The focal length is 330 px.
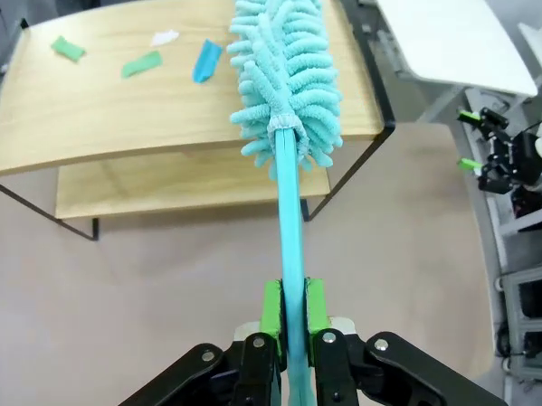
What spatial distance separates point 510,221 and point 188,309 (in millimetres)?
1886

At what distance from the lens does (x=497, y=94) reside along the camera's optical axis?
5.677 feet

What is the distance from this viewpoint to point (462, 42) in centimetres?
85.8

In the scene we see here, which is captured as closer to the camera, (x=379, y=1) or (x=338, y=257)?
(x=338, y=257)

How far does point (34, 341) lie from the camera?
478 millimetres

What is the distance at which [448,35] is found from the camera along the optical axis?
86.4 cm

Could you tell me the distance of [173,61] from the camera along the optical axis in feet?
0.929

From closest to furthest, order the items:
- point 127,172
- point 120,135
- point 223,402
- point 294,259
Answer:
point 223,402, point 294,259, point 120,135, point 127,172

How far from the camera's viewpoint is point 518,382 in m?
1.450

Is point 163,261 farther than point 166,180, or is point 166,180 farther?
point 163,261

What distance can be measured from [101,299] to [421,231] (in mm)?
640

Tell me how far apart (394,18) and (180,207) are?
86.4 centimetres

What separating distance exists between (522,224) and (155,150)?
6.532 feet

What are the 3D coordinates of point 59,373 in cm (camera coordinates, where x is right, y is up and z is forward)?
(-40.0, -32.2, 46.8)

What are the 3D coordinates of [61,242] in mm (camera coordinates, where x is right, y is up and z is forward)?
(-403, -76, 542)

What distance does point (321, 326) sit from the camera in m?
0.113

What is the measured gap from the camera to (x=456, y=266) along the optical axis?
0.624 m
